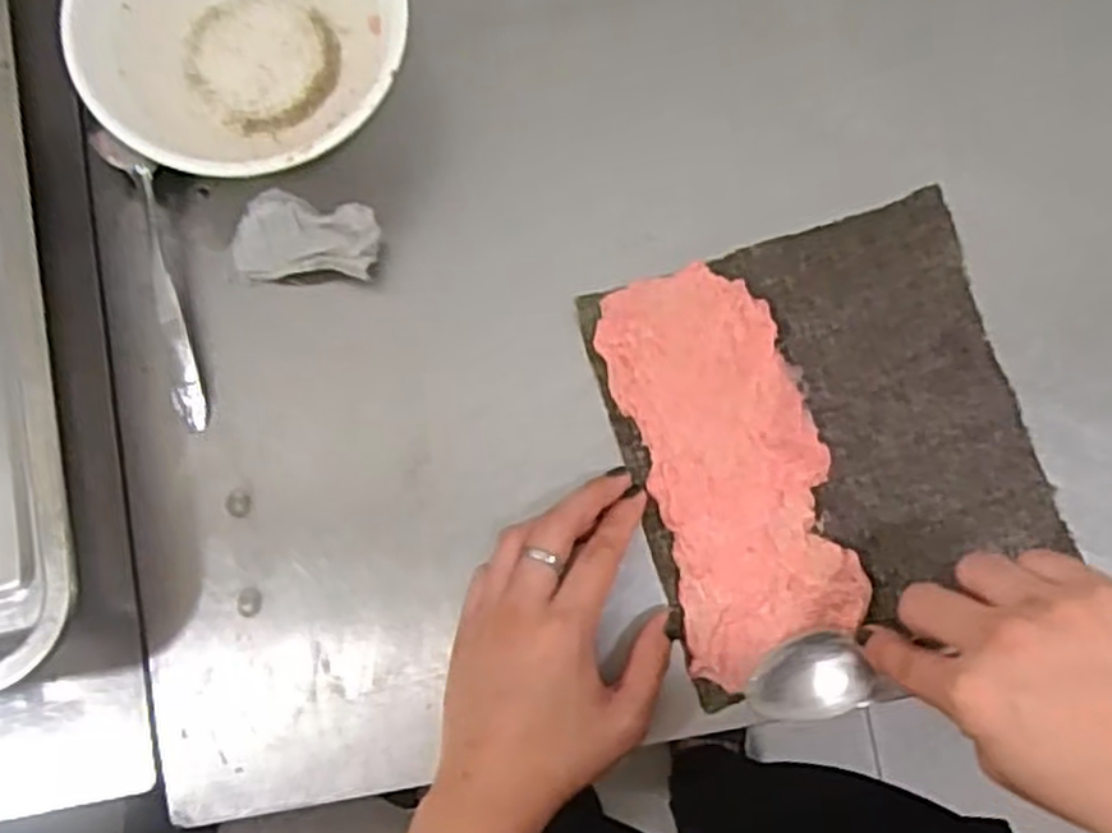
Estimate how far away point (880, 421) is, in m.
0.419
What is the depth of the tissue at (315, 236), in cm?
43.2
